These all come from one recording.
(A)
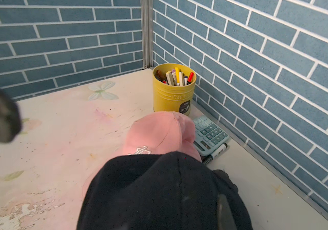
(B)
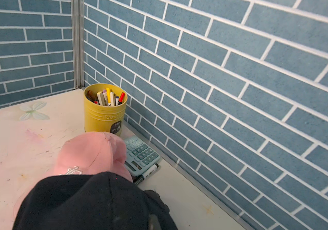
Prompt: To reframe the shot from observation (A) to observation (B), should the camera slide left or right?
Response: right

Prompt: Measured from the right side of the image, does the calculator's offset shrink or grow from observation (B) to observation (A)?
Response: shrink

